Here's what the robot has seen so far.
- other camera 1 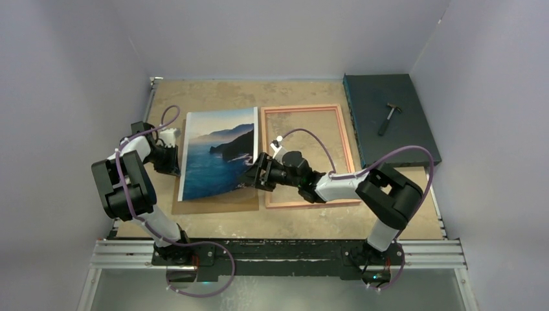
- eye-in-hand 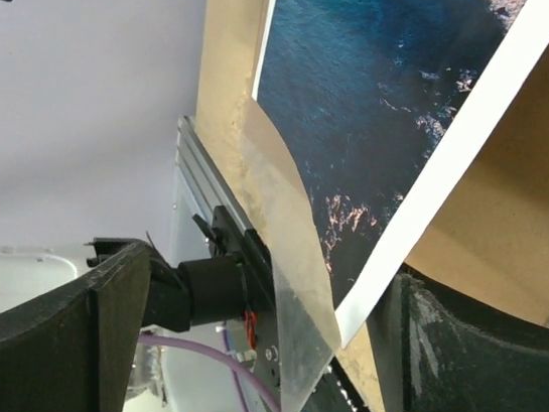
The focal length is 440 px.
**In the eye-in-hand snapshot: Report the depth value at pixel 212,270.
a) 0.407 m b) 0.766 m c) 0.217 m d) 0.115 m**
a

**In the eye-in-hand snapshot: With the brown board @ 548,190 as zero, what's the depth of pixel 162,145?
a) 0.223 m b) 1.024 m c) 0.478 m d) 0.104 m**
c

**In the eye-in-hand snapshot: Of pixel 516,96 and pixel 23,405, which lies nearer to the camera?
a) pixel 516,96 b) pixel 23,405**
b

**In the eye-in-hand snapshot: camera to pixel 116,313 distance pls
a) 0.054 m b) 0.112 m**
b

